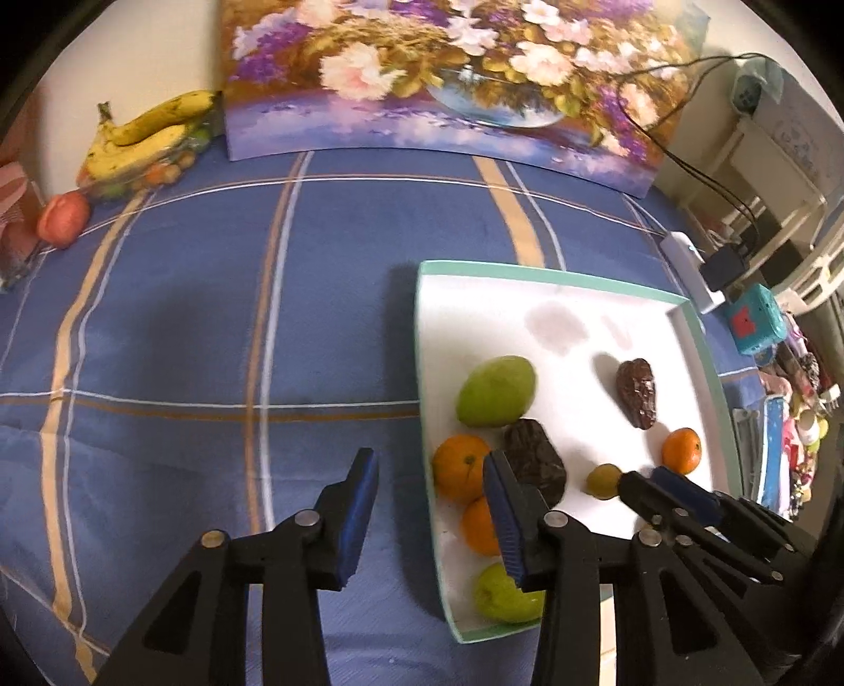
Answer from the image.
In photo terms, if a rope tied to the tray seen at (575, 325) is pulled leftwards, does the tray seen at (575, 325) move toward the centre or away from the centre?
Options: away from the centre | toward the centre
toward the centre
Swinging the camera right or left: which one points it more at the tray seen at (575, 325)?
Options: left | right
right
